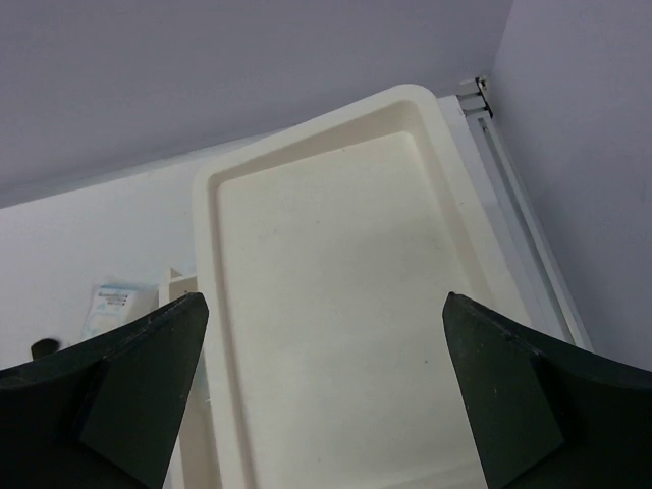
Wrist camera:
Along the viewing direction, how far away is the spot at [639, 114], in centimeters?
Around 33.6 cm.
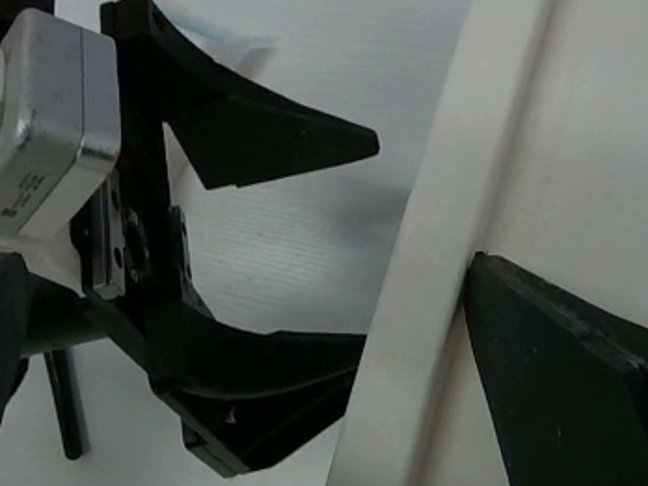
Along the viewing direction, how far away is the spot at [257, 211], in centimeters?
Around 42.8 cm.
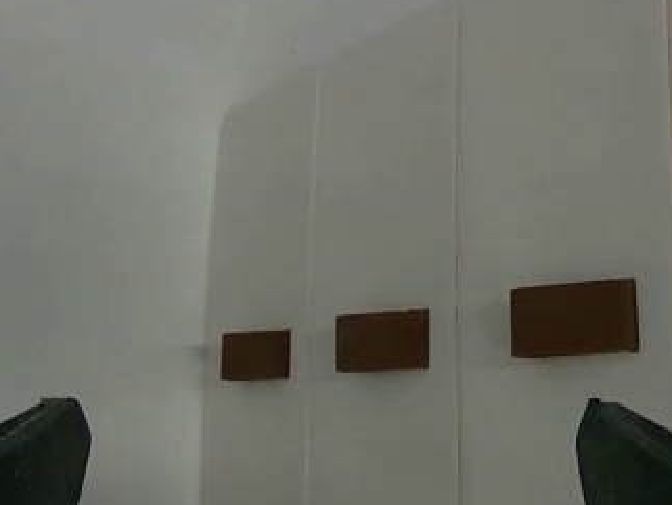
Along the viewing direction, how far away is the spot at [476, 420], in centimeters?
Around 25.7 cm.
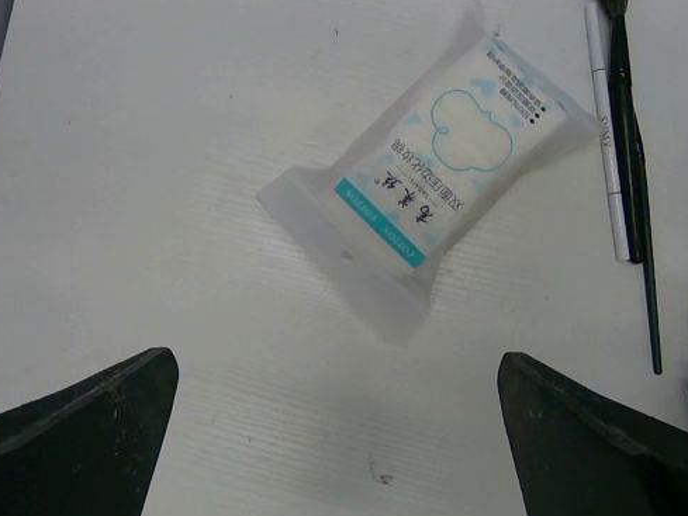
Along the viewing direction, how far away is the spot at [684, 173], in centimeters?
Around 32.4 cm.
